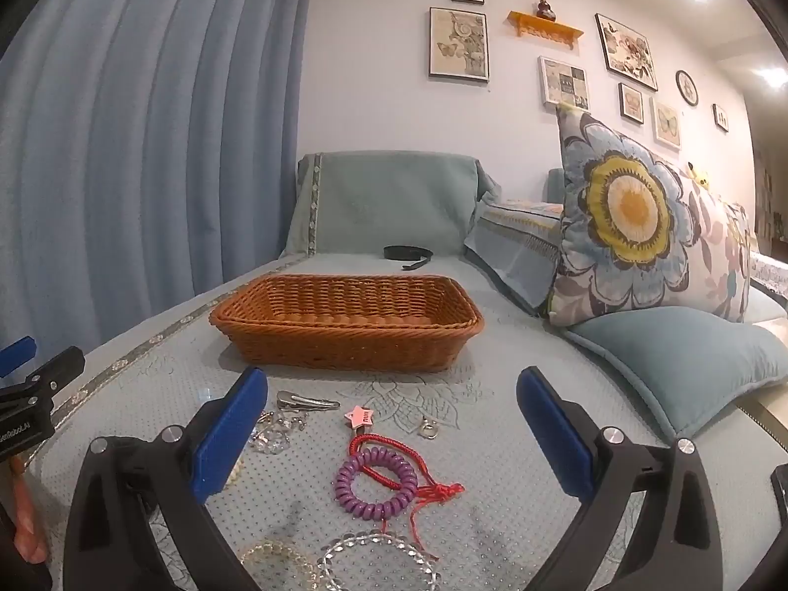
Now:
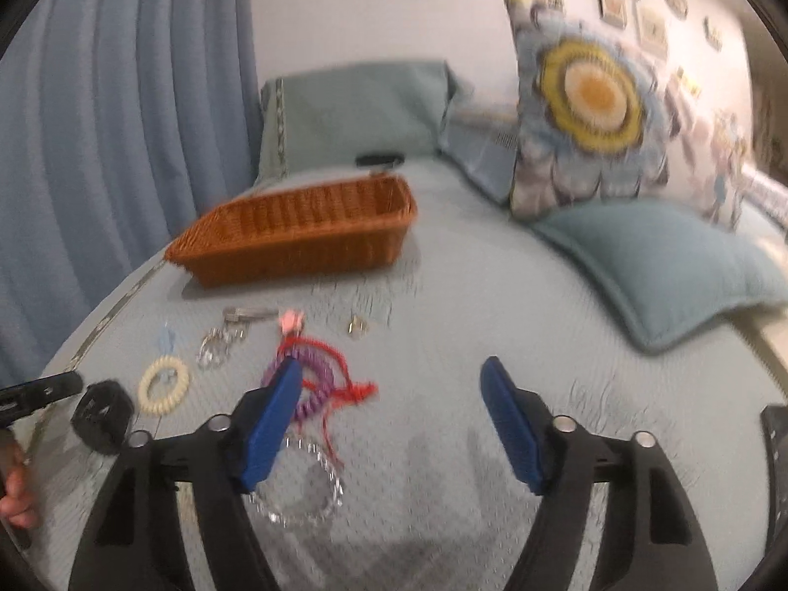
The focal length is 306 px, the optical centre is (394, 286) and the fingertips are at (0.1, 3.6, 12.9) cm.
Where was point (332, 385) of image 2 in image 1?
[416, 485]
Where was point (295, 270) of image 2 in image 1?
[352, 363]
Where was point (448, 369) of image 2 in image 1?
[519, 472]
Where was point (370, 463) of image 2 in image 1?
[462, 557]
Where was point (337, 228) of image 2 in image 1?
[398, 328]
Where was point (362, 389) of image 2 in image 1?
[448, 491]
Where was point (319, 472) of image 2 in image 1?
[412, 566]
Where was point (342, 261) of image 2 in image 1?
[403, 362]
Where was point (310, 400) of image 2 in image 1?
[397, 500]
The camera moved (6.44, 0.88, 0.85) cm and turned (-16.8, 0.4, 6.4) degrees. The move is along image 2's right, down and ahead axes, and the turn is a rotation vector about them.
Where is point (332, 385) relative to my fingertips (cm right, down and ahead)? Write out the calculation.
In image 1: (416, 485)
Lens distortion: too large to triangulate
Depth ≈ 19.0 cm
Right of the camera ≈ -4.0 cm
Down from the camera ≈ 6.4 cm
From the fingertips = (right, down, depth) - fingertips = (-4.0, 6.4, 19.0) - (0.1, 3.6, 12.9) = (-4.1, 2.8, 6.1) cm
Would closing now pinch that exact spot? no
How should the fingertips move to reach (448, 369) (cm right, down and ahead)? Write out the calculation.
In image 1: (519, 472)
Lens distortion: too large to triangulate
Depth ≈ 20.4 cm
Right of the camera ≈ 3.8 cm
Down from the camera ≈ 5.7 cm
From the fingertips = (right, down, depth) - fingertips = (3.8, 5.7, 20.4) - (0.1, 3.6, 12.9) = (3.7, 2.1, 7.5) cm
Would closing now pinch that exact spot? no
